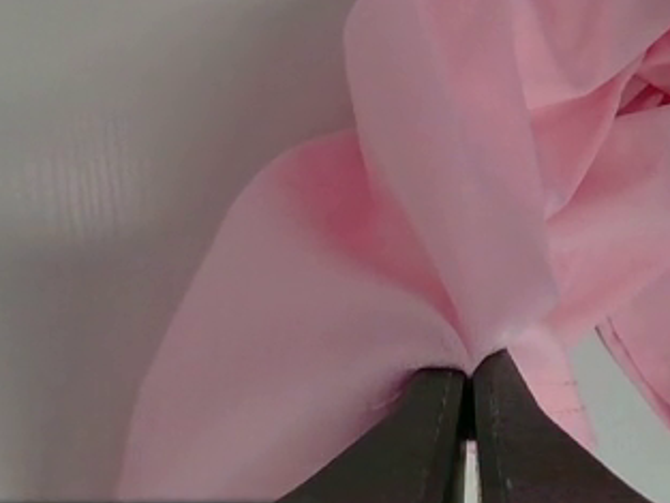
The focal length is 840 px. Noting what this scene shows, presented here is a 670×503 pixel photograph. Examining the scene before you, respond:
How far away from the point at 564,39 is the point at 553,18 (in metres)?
0.011

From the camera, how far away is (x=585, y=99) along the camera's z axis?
0.375 meters

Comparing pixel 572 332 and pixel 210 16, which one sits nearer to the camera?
pixel 210 16

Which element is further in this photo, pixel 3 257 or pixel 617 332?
pixel 617 332

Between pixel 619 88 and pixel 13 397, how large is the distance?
0.291 metres

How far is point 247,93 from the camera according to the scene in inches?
14.42

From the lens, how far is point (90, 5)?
1.132ft

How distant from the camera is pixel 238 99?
365 millimetres

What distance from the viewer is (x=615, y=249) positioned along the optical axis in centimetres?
39.0

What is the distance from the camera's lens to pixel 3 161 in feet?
1.107

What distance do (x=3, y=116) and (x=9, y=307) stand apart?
2.81 inches

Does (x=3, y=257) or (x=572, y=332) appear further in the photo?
(x=572, y=332)

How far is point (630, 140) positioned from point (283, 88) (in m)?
0.166

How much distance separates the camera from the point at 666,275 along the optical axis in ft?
1.473

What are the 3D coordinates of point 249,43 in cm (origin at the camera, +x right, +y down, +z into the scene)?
(-3.5, -8.8, 36.6)

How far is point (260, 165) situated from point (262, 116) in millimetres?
21

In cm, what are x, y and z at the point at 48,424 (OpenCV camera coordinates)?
(-10.9, 6.7, 34.6)

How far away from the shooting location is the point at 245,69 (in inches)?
14.40

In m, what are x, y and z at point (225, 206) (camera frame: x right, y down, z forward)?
(-0.044, -0.019, 0.366)

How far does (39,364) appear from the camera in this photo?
0.344 meters
